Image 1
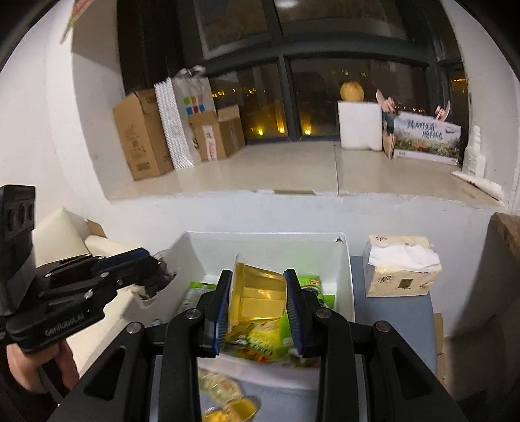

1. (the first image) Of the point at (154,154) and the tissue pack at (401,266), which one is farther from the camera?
The farther one is the point at (154,154).
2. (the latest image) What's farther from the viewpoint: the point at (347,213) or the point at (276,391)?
Looks like the point at (347,213).
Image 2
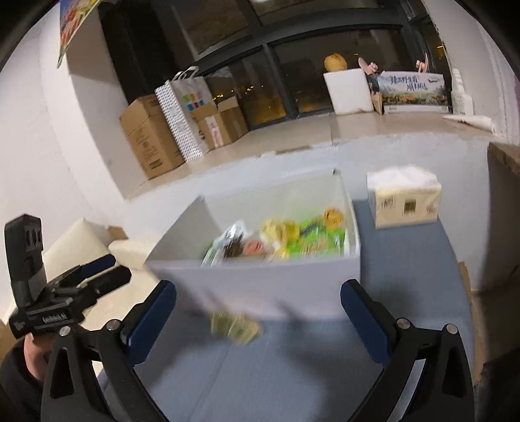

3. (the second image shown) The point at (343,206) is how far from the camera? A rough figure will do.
Its depth is about 33 cm.
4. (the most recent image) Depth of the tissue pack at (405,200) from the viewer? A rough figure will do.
Looks like 26 cm.
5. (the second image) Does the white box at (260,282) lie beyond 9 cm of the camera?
Yes
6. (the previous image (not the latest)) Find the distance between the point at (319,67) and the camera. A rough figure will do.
Approximately 64 cm.
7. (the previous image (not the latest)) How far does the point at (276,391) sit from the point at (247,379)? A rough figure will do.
I get 5 cm.
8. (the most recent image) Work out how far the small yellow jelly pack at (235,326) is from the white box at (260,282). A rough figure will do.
Just about 9 cm.
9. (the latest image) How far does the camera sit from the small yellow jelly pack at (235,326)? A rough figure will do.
Its depth is about 24 cm.
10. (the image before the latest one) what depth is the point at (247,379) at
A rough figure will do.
Around 20 cm.
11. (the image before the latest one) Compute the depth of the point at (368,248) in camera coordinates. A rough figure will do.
It's roughly 31 cm from the lens.
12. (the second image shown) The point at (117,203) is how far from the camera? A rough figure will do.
About 86 cm.
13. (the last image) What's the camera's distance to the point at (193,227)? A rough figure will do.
That's 38 cm.
